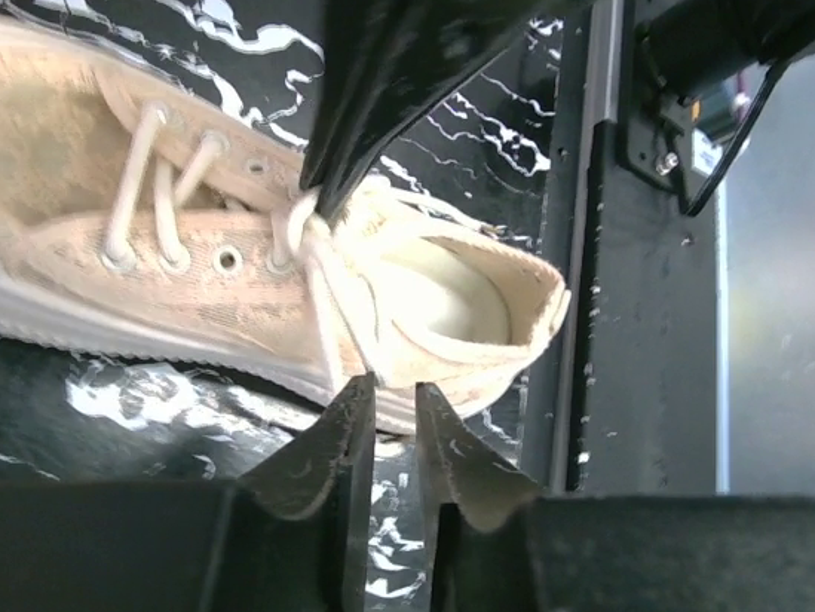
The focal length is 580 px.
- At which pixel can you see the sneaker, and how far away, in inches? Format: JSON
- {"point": [94, 256], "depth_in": 6.4}
